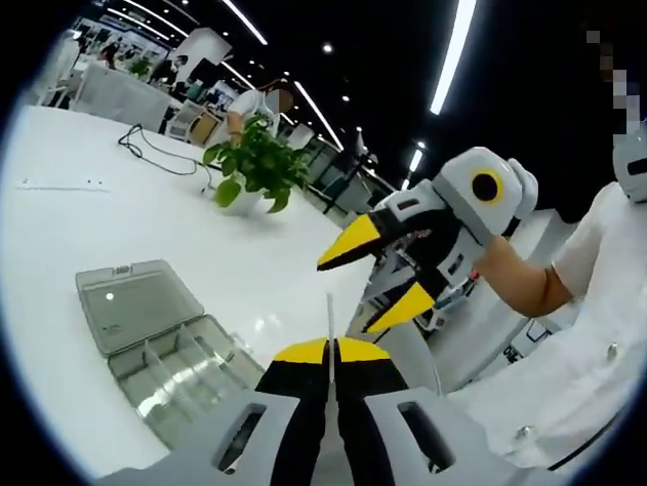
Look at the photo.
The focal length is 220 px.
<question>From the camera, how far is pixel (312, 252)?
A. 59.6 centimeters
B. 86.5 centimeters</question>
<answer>B.</answer>
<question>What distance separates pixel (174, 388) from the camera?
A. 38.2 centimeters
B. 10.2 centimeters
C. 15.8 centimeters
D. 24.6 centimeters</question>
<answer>C.</answer>
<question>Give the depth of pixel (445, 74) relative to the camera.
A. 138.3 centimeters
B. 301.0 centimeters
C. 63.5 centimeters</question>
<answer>A.</answer>
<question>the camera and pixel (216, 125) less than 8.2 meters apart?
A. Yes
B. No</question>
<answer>A.</answer>
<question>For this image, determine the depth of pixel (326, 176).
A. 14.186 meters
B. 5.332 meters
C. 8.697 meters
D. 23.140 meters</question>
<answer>B.</answer>
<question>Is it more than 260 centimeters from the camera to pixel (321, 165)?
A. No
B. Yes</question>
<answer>B.</answer>
